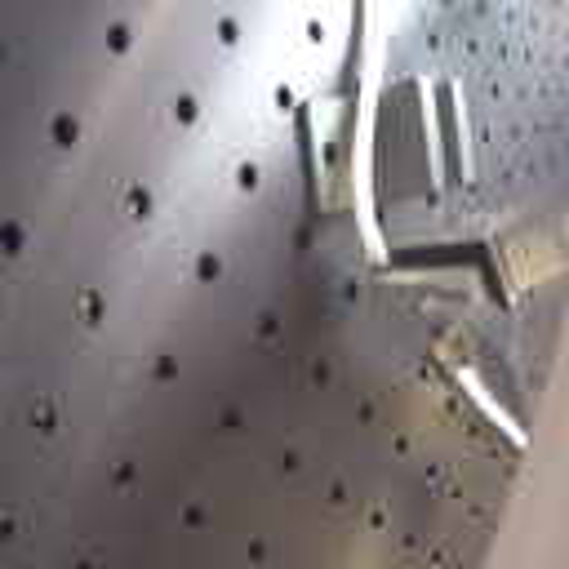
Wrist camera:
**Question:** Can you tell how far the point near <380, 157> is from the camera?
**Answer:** About 162 mm.

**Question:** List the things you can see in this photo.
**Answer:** A grey metal surface with rows of holes, some metal brackets or blocks, a pale cable-like strip, a shiny metal rod, and a plain beige shape at the lower right edge.

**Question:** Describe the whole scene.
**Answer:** A grey metal surface covered in a regular grid of small holes fills most of the view, seen at a tilted angle. Several metal pieces sit on it toward the upper right, along with a pale, curved, cable-like strip. The image is a little blurry, and light reflects off the metal.

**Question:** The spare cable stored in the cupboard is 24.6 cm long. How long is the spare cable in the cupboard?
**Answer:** 24.6 cm

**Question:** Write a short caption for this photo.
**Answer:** Metal parts on a perforated grey surface

